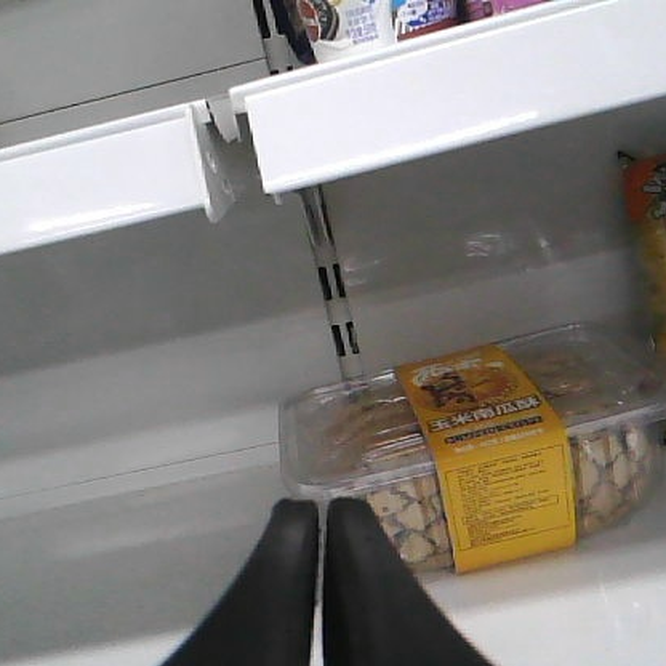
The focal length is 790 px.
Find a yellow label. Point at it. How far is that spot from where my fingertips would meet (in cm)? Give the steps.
Where the fingertips would meet: at (327, 556), depth ~ 12.0 cm
Yellow label: at (495, 439), depth ~ 46.6 cm
Forward = object depth - fingertip depth = 46.6 - 12.0 = 34.6 cm
Right of the fingertips ~ 9.8 cm
Down from the fingertips ~ 1.7 cm
Straight-line distance = sqrt(forward**2 + right**2 + down**2) = sqrt(34.6**2 + 9.8**2 + 1.7**2) = 36.0 cm
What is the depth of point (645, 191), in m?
0.602
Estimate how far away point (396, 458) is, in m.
0.476
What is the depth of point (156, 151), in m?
0.267
